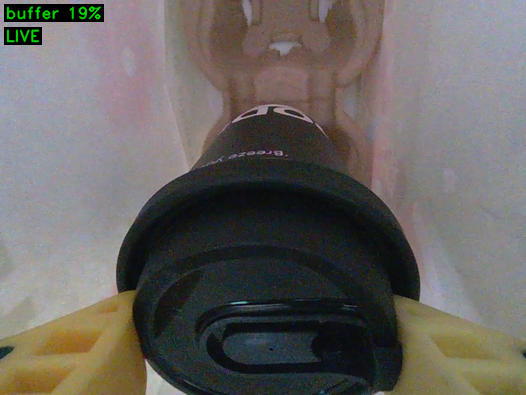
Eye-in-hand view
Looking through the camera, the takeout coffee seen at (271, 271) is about 7cm away.
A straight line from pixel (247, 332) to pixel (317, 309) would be 2cm long.
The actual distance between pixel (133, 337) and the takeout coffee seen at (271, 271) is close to 4cm.
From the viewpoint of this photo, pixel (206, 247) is 7cm away.
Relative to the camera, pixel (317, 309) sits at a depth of 7cm.
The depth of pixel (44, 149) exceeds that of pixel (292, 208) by 18cm.
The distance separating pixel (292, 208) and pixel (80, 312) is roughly 6cm.
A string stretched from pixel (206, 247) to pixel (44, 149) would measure 25cm.
